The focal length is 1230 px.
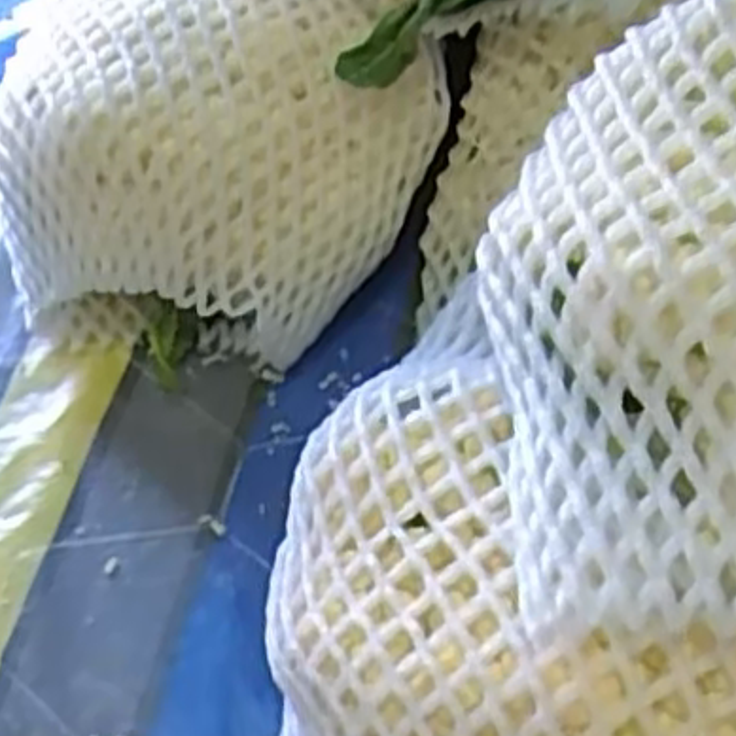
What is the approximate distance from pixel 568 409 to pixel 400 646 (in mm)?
85

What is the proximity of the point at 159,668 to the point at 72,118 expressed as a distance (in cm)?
21.4

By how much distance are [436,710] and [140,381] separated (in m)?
0.230

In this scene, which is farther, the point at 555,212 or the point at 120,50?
the point at 120,50

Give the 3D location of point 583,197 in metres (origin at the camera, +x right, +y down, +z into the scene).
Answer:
(0.059, -0.047, 0.346)

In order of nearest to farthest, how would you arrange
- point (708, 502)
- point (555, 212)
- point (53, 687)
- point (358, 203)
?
point (708, 502), point (555, 212), point (53, 687), point (358, 203)

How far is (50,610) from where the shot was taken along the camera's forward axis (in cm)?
47.1

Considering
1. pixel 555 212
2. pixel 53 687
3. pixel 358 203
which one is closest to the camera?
pixel 555 212

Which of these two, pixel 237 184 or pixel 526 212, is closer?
pixel 526 212

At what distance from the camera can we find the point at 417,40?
479mm

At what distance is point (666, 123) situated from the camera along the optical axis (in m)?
0.348

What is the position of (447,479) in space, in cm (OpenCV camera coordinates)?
(2.3, 3.4, 38.1)

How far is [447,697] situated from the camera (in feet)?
1.155

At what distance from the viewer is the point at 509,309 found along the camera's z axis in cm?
36.1

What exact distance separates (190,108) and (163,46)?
0.027m

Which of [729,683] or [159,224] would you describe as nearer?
[729,683]

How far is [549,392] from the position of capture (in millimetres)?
345

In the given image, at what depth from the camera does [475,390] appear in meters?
0.400

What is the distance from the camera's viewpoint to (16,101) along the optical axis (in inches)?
19.23

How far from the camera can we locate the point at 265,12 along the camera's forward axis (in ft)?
1.571

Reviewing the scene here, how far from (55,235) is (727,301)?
278 millimetres

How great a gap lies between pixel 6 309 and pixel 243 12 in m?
0.175

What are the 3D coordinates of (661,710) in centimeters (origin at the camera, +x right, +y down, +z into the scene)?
(7.5, 8.9, 33.9)
